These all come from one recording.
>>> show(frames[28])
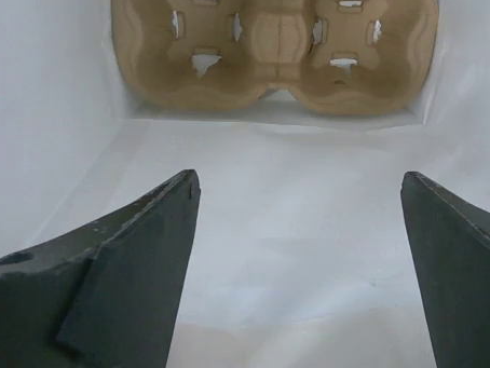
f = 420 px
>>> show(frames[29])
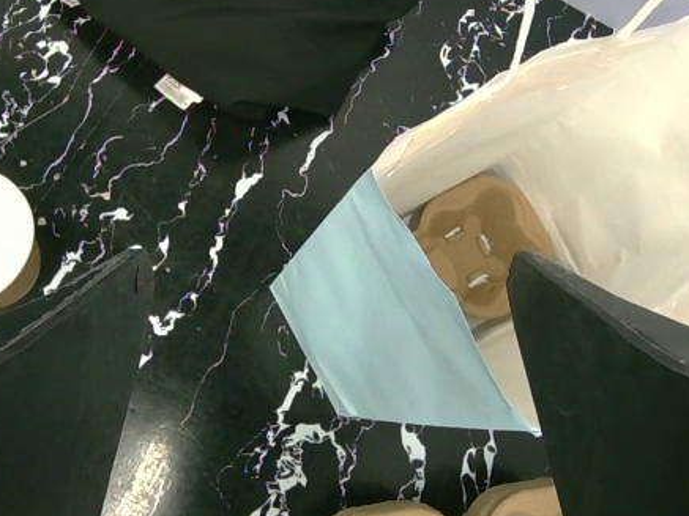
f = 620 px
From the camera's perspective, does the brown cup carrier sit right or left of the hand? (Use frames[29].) Right.
